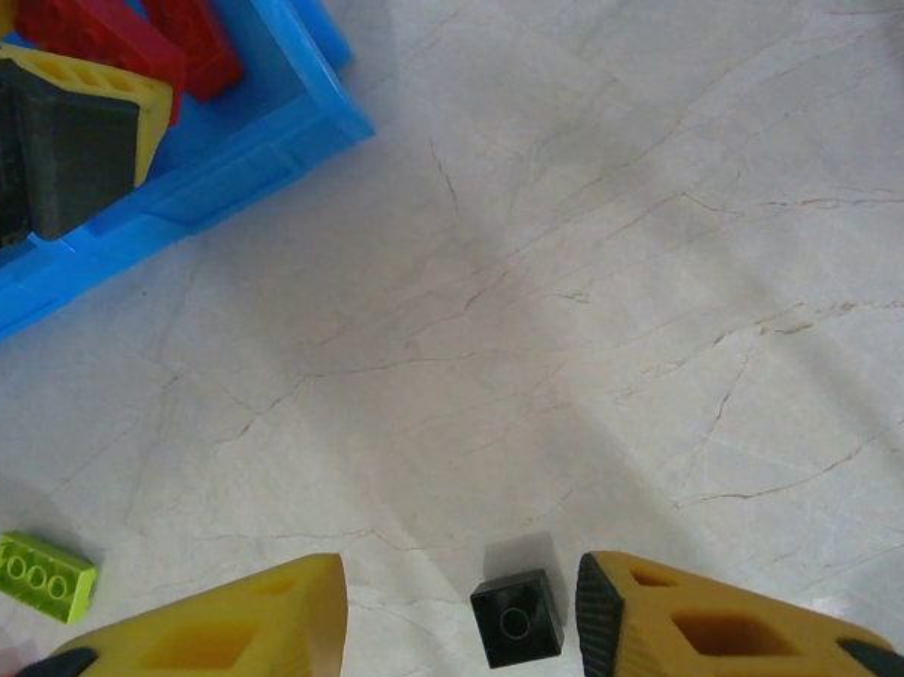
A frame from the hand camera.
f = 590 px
### Turn this picture through a half turn: is the green brick at (36, 574) then on the left or right of it? Format: JSON
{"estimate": "right"}

### Trimming one side off the image so that the part of the blue tray at (241, 146) is cut out, which side goes, the right or left? Format: JSON
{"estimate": "left"}

